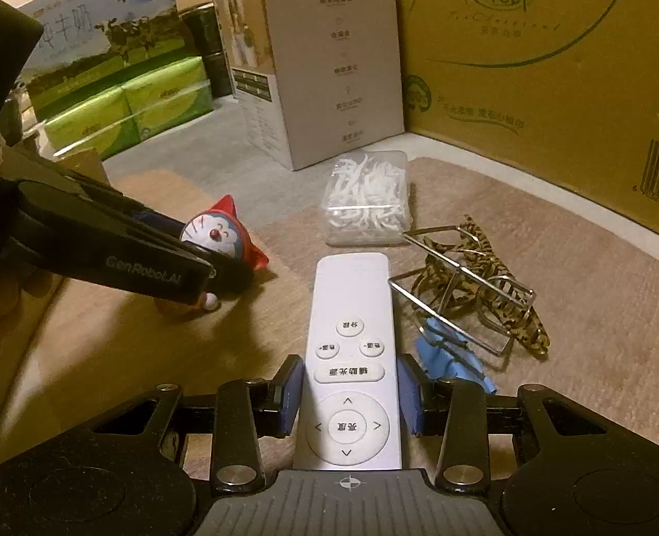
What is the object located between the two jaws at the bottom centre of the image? A white remote control.
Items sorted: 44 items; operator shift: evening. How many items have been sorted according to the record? 44 items.
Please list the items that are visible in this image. Visible are a remote control, a small figurine, a clear container of white items, a patterned claw-like object, a metal frame, a blue object, green packages, boxes and black grippers.
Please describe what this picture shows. The picture shows a tabletop cluttered with small household items and boxes, with one black gripper in the foreground around a handheld device and another reaching in from the left toward a small figure.
Camera distance of the white remote @ column 350, row 342? 0.143m
